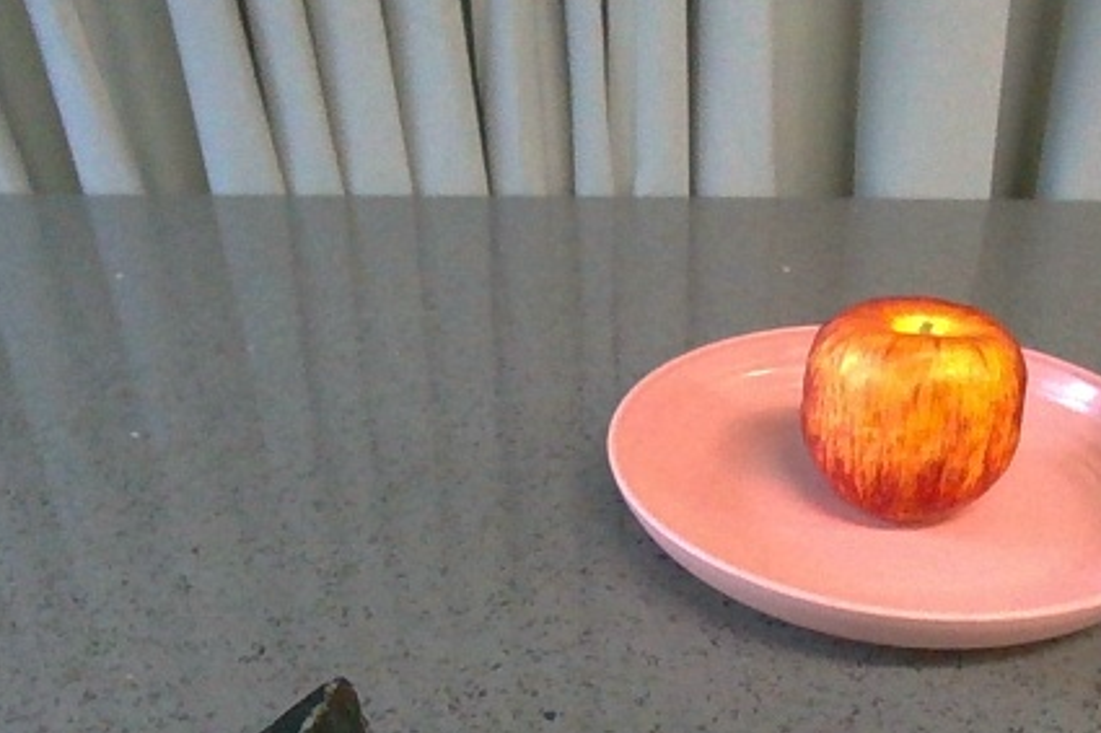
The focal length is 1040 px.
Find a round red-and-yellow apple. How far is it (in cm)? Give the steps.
Pixel: (915, 382)
Opposite edges: (913, 296), (913, 521)
Size in pixels = 521 − 296 = 225 px
Physical size ≈ 6.9 cm
Depth = focal length × physical size ÷ size in pixels = 1040 × 6.9 ÷ 225 = 31.9 cm
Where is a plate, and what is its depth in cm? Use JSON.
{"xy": [1099, 511], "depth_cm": 33.2}
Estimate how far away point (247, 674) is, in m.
0.276
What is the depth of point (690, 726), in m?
0.260
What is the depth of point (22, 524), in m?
0.340
